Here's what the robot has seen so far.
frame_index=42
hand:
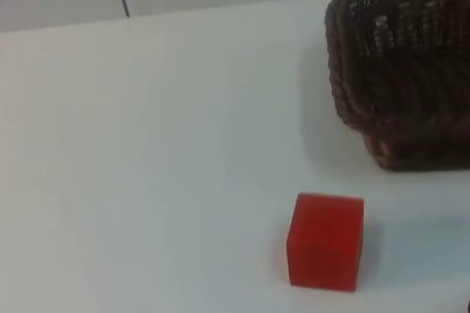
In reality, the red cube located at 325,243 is 0.05 meters wide.
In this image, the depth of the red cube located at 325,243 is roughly 0.46 meters.
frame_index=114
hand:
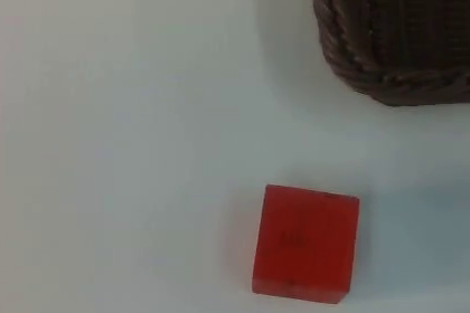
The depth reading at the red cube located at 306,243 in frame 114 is 0.34 meters.
